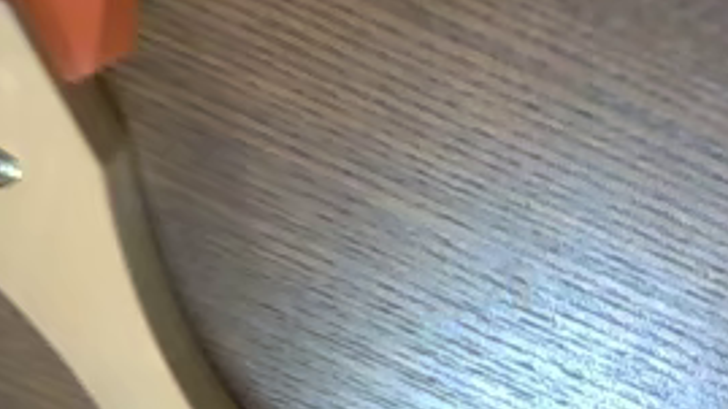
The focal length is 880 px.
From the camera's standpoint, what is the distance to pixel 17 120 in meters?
0.14

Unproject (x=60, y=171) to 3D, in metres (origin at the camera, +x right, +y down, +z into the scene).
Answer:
(-0.051, -0.005, 0.141)

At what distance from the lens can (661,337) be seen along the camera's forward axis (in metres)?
0.17

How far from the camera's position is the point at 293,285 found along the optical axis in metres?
0.17

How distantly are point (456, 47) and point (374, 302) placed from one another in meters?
0.05

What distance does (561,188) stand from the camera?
0.523ft

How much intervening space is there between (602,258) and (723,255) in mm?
20

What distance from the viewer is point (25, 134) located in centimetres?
13.8

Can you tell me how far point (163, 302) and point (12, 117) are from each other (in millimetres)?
46

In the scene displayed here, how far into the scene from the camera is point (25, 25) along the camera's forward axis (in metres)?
0.13

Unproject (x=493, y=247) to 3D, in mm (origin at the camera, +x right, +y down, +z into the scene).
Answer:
(23, 8, 165)

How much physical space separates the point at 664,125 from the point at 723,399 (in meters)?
0.06

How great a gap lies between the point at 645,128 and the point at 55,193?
0.10m

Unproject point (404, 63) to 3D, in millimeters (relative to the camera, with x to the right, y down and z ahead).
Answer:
(6, -24, 150)

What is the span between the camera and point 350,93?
0.500 ft

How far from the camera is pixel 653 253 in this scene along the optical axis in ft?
0.54

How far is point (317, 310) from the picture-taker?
171mm

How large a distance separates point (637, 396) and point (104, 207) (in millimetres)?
108
